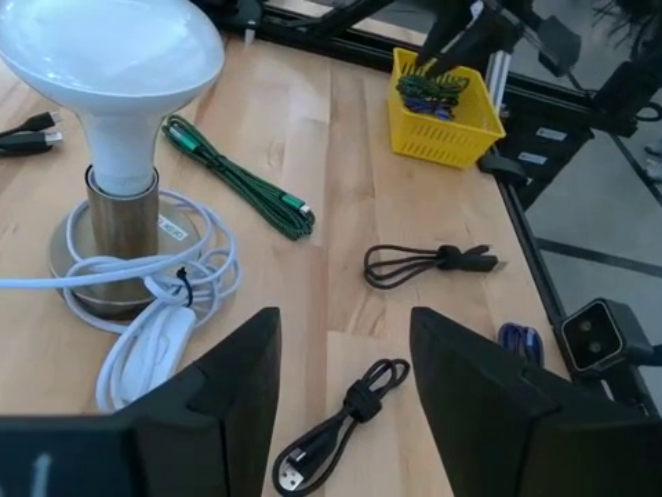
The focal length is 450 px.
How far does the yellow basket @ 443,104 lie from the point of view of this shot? ~520 millimeters
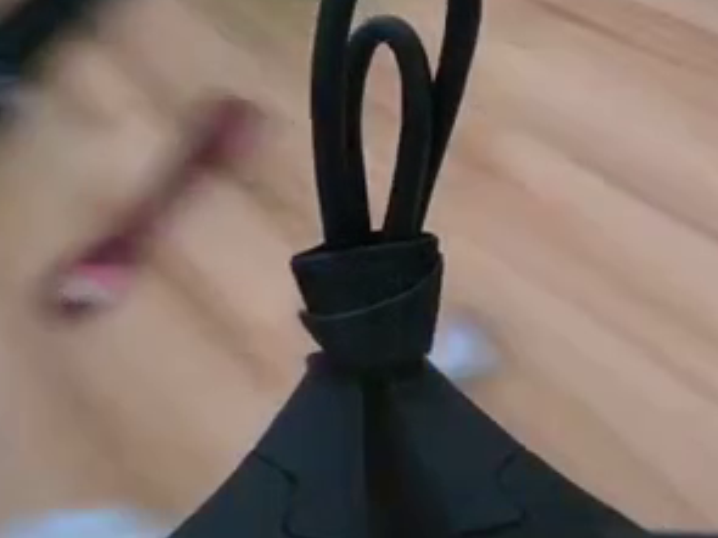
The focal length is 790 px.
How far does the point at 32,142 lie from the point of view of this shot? ~521 millimeters
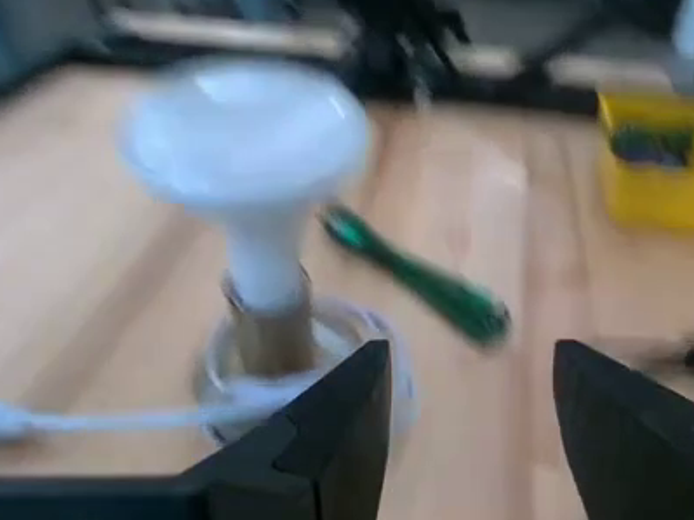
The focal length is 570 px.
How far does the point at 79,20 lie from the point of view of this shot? ~3376 millimeters
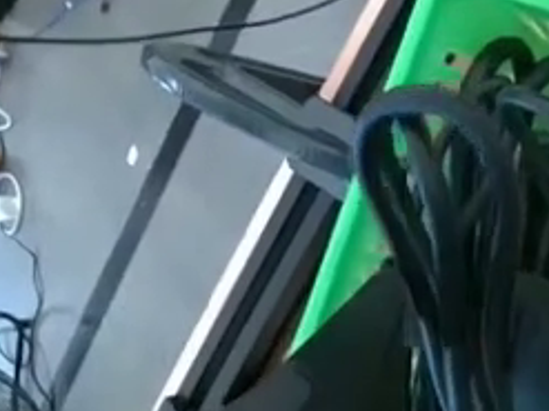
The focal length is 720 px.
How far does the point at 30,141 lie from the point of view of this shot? ~2114 millimeters
